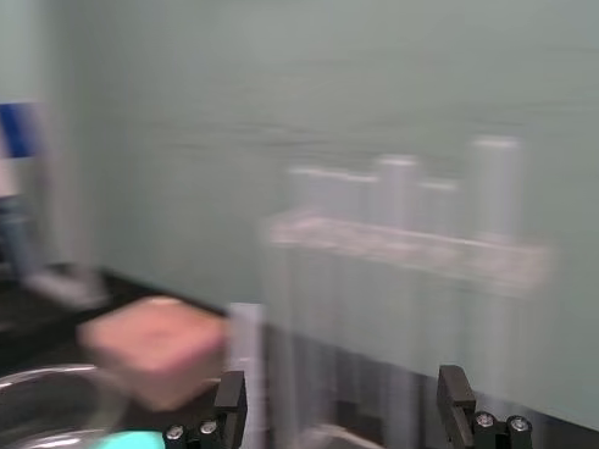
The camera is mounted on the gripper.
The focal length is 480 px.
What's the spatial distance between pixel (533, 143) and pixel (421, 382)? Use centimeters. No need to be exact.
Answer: 33 centimeters
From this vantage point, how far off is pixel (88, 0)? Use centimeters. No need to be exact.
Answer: 108 centimeters
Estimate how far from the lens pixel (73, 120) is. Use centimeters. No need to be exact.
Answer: 127 centimeters
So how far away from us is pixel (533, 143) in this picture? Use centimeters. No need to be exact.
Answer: 58 centimeters
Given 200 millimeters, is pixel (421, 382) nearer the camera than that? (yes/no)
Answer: no
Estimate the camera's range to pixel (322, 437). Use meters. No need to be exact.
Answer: 0.37 meters
